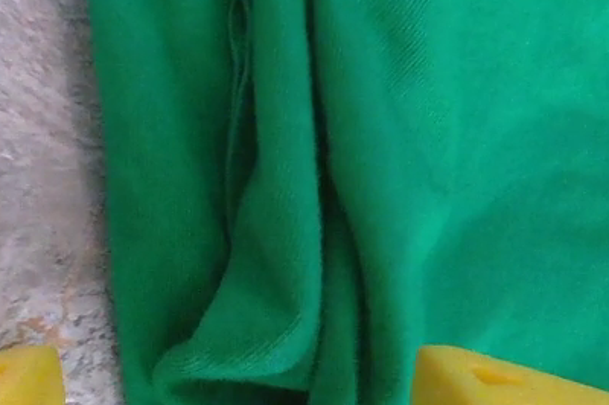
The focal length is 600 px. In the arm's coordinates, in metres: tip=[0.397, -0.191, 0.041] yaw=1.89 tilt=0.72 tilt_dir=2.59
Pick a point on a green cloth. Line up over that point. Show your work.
Green cloth: at (401, 17)
Going straight down, the gripper lands at: (228, 375)
Gap right in the image ≈ 0.030 m
Gap up in the image ≈ 0.059 m
Image right, in the arm's axes = (cos(yaw), sin(yaw)) = (cos(1.89), sin(1.89)) = (-0.314, 0.949)
Image up, in the arm's axes = (-sin(yaw), cos(yaw)) = (-0.949, -0.314)
Move = gap right × image right + gap up × image up = 0.030 × (-0.314, 0.949) + 0.059 × (-0.949, -0.314) = (-0.065, 0.010) m
New position = tip + move = (0.397, -0.191) + (-0.065, 0.010) = (0.332, -0.181) m
Length of the move = √((-0.065)² + 0.010²) = 0.066 m
Lined up before the move (within 0.02 m)? 0.066 ≥ 0.02, so no
